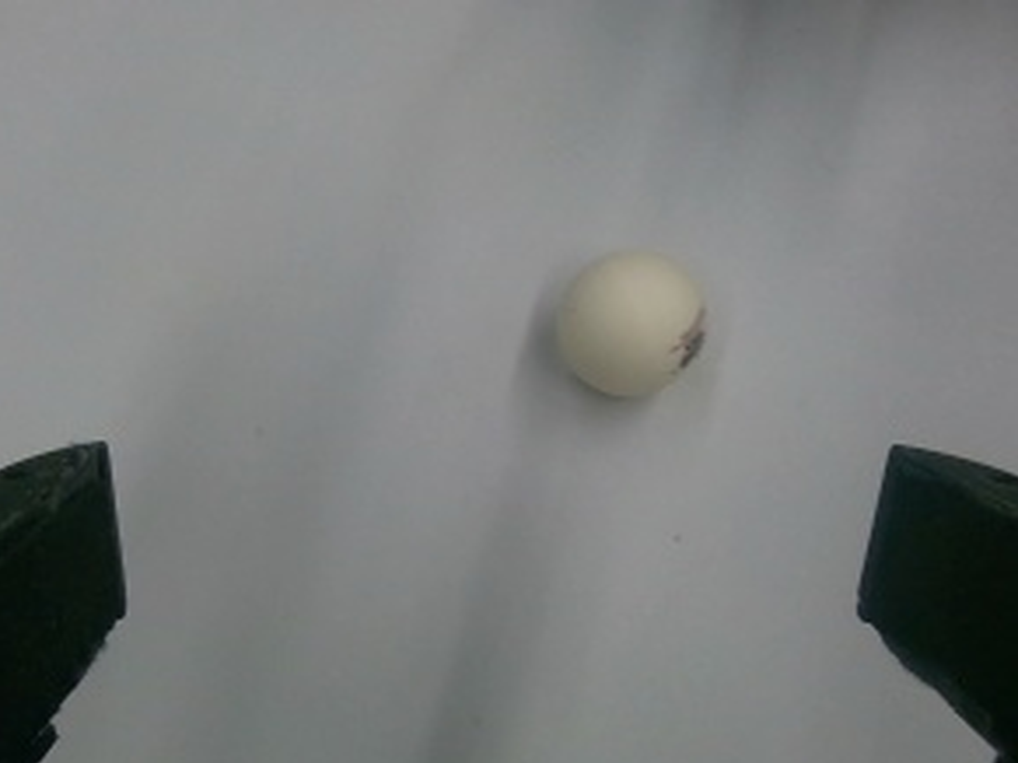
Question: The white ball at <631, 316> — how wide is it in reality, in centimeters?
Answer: 3.8 centimeters

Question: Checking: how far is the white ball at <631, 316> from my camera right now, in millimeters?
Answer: 197 millimeters

